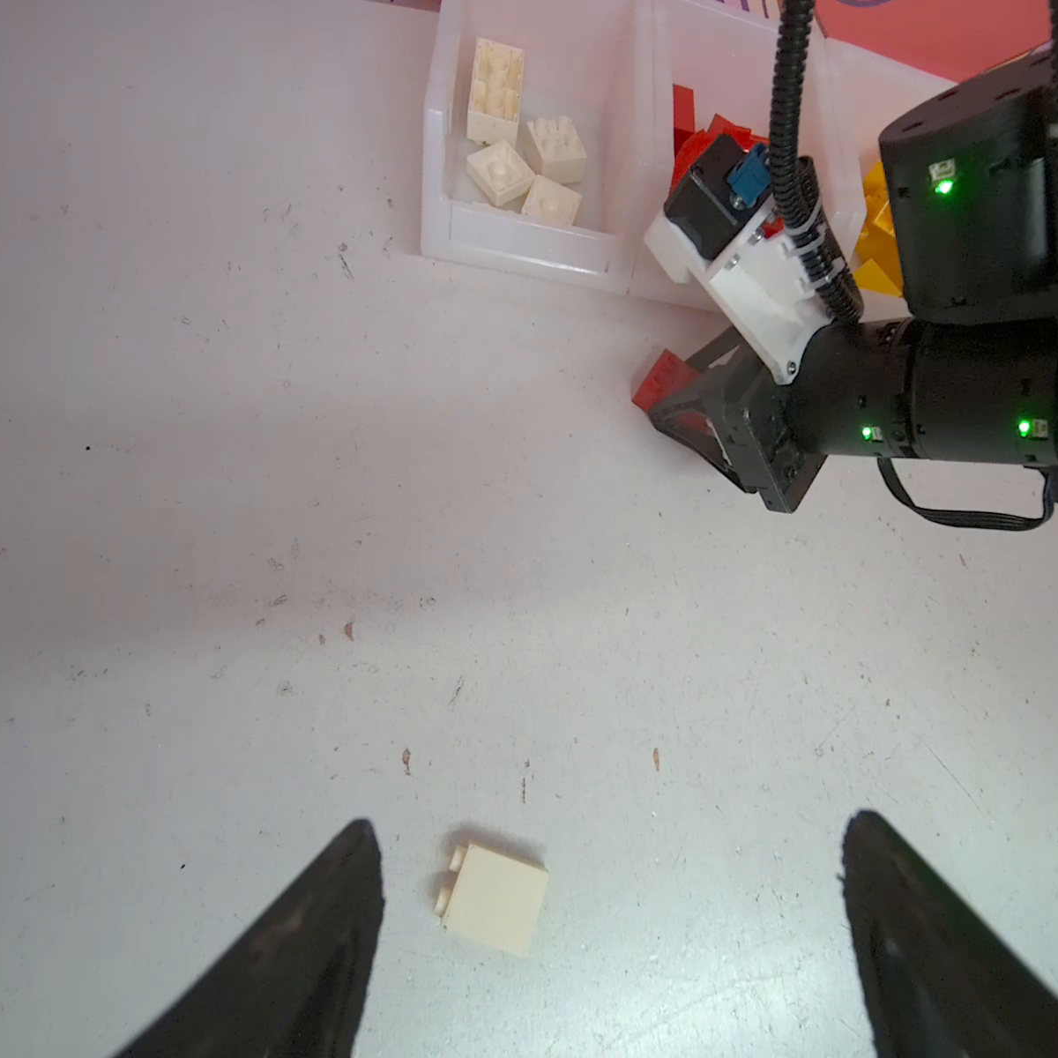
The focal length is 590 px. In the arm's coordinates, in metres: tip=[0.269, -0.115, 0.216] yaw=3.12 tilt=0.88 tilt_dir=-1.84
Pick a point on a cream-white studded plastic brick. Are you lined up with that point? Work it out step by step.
Cream-white studded plastic brick: at (498, 60)
Going straight down, the gripper lands at: (484, 800)
Offset right in the picture ≈ -0.023 m (as if seen from straight overhead; perspective puts the point's pixel right of the landing spot)
Offset up in the picture ≈ 0.418 m
Picture right, in the arm's axes = (cos(yaw), sin(yaw)) = (cos(3.12), sin(3.12)) = (-1.000, 0.022)
Picture up, in the arm's axes = (-sin(yaw), cos(yaw)) = (-0.022, -1.000)
Move = offset right * picture right + offset up * picture up = -0.023 * (-1.000, 0.022) + 0.418 * (-0.022, -1.000) = (0.014, -0.419) m
Goal = tip + move = (0.269, -0.115) + (0.014, -0.419) = (0.283, -0.534) m
Length of the move = sqrt(0.014^2 + (-0.419)^2) = 0.419 m
Lined up (within 0.02 m)? 0.419 >= 0.02, so no
